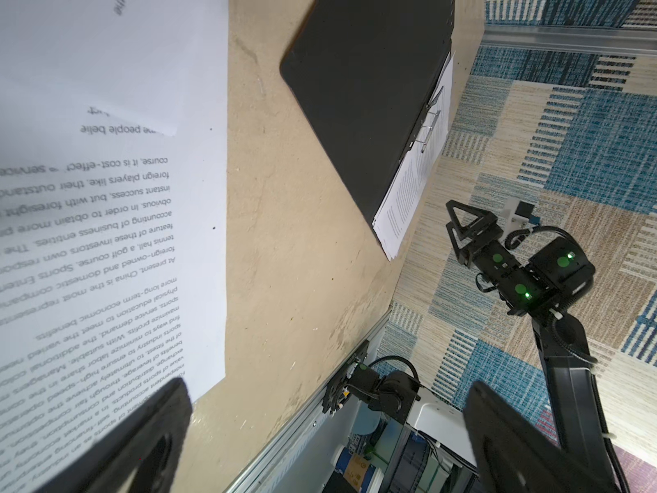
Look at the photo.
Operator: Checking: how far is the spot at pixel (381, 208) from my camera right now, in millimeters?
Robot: about 417 mm
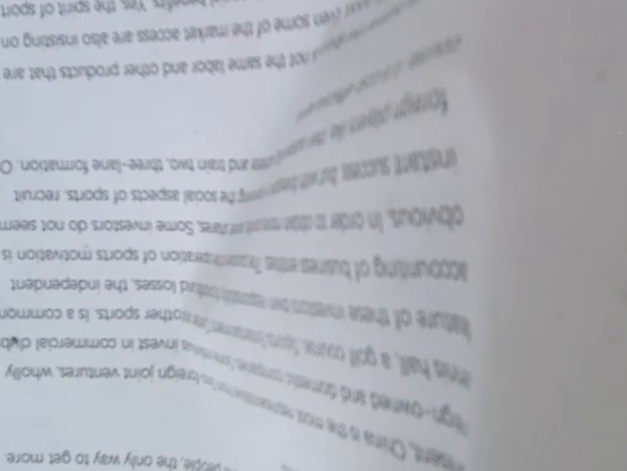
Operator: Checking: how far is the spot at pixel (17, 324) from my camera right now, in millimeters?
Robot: about 183 mm
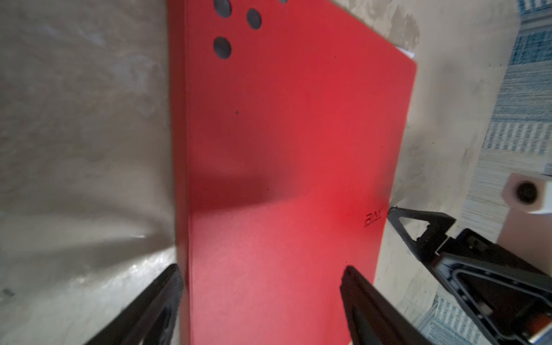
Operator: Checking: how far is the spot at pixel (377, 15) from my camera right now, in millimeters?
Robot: about 160 mm
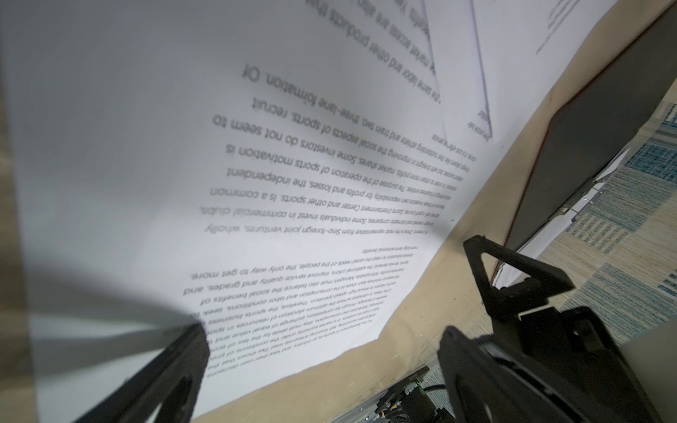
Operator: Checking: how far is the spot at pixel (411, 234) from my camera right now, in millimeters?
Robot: about 150 mm
